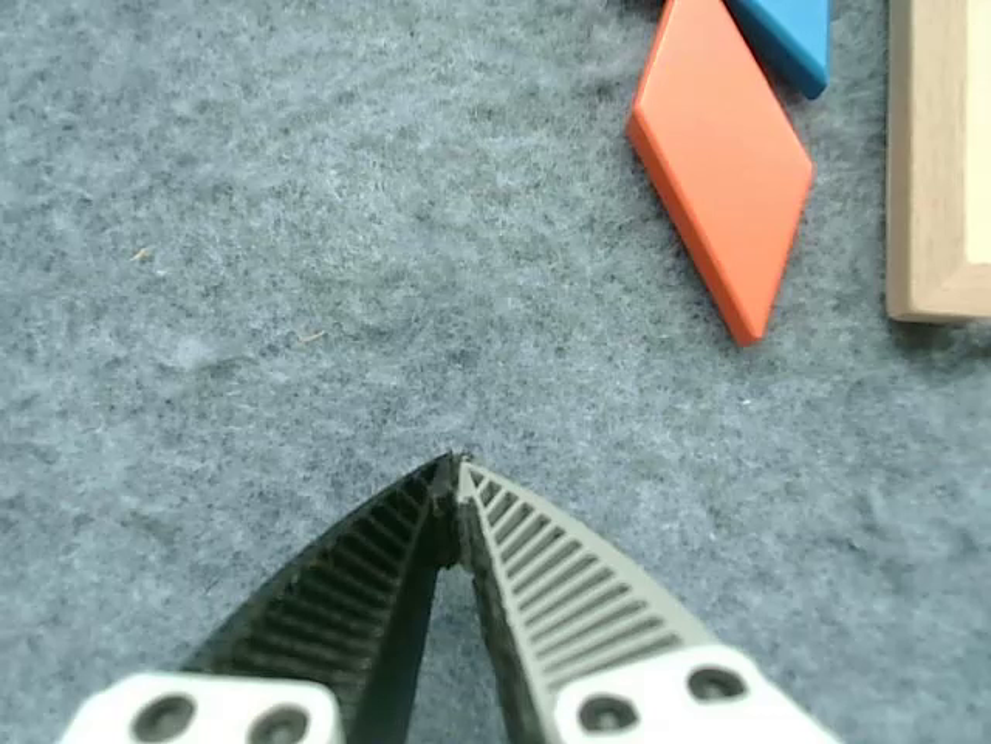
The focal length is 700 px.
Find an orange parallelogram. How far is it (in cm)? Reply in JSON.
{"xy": [728, 163], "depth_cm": 12.7}
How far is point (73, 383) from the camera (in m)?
0.142
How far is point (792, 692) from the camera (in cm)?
12.4
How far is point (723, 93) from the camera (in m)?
0.128
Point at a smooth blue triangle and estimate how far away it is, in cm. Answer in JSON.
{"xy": [785, 31], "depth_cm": 12.9}
